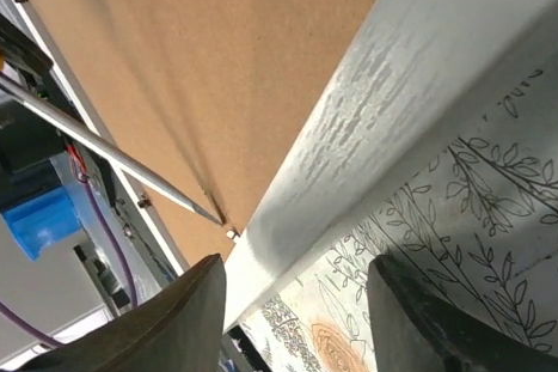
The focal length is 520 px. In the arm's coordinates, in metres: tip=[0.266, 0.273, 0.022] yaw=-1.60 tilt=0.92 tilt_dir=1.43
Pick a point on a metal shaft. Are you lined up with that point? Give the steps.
Metal shaft: at (7, 84)
Going straight down, the gripper lands at: (347, 233)
Offset right in the picture: about -0.103 m
Offset up in the picture: about 0.027 m
Picture right, in the arm's axes = (cos(yaw), sin(yaw)) = (cos(-1.60), sin(-1.60)) = (-0.029, -1.000)
Picture up, in the arm's axes = (-sin(yaw), cos(yaw)) = (1.000, -0.029)
Move = offset right * picture right + offset up * picture up = -0.103 * (-0.029, -1.000) + 0.027 * (1.000, -0.029) = (0.030, 0.102) m
Goal = tip + move = (0.266, 0.273) + (0.030, 0.102) = (0.296, 0.375) m
Distance to move = sqrt(0.030^2 + 0.102^2) = 0.106 m
Lined up (within 0.02 m)? 0.106 >= 0.02, so no
